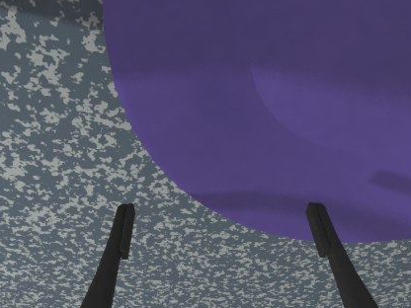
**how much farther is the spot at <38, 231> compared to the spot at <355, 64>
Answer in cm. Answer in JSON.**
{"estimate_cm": 7.4}

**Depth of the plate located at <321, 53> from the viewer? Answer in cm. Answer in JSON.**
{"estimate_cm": 10.9}

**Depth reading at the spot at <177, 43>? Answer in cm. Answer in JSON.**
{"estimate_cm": 9.5}

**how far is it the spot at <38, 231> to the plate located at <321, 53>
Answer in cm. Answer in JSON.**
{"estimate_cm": 17.1}

